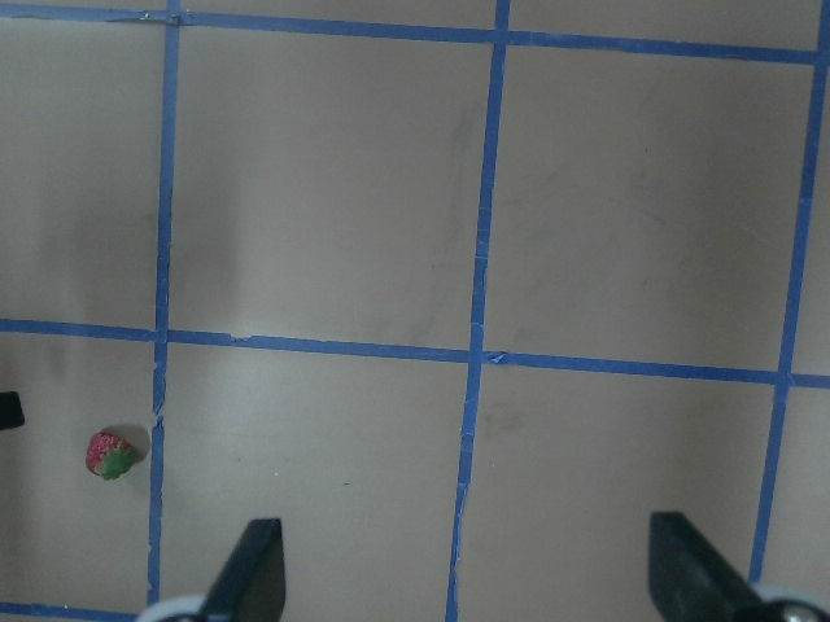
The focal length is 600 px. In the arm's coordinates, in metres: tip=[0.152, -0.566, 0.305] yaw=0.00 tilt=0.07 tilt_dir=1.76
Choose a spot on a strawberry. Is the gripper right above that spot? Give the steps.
Strawberry: at (110, 456)
Where the gripper would land: (442, 373)
Offset right in the picture ≈ -0.252 m
Offset up in the picture ≈ -0.055 m
Picture right, in the arm's axes = (cos(yaw), sin(yaw)) = (cos(0.00), sin(0.00)) = (1.000, 0.000)
Picture up, in the arm's axes = (-sin(yaw), cos(yaw)) = (0.000, 1.000)
Move = offset right × picture right + offset up × picture up = -0.252 × (1.000, 0.000) + (-0.055) × (0.000, 1.000) = (-0.252, -0.055) m
Target = tip + move = (0.152, -0.566) + (-0.252, -0.055) = (-0.100, -0.621) m
Distance to move = √((-0.252)² + (-0.055)²) = 0.258 m
Lined up (within 0.02 m)? 0.258 ≥ 0.02, so no
